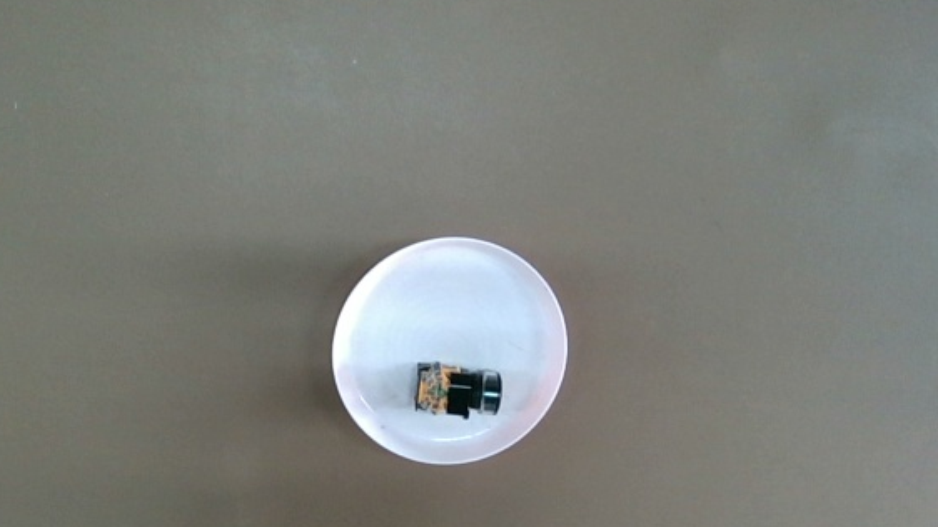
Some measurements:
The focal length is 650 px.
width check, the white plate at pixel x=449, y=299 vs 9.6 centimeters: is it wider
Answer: yes
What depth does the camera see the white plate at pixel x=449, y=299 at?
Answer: 50.8 centimeters
